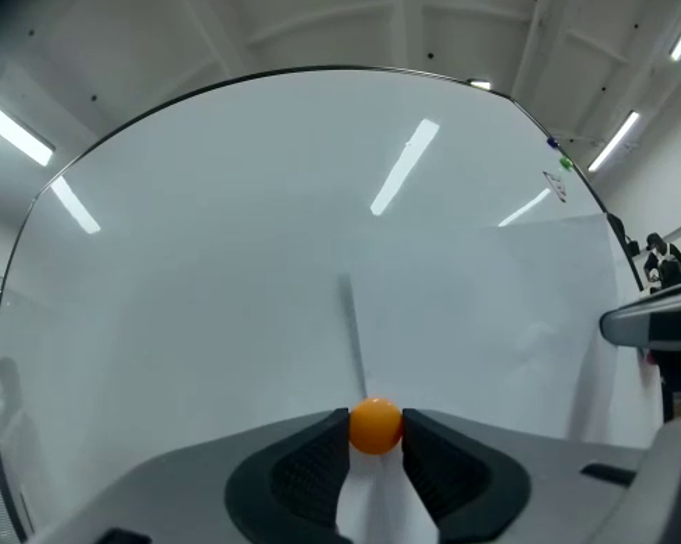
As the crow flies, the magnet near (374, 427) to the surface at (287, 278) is 10.4 cm.
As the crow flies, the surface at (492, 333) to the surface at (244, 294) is 17.5 cm.
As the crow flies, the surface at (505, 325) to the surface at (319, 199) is 17.5 cm.
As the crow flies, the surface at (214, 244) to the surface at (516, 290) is 24.2 cm.
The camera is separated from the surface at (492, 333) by 12.1 cm.
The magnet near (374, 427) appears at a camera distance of 8.7 cm.
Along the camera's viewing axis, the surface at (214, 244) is 15.6 cm out.
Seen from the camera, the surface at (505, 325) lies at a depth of 12.3 cm.
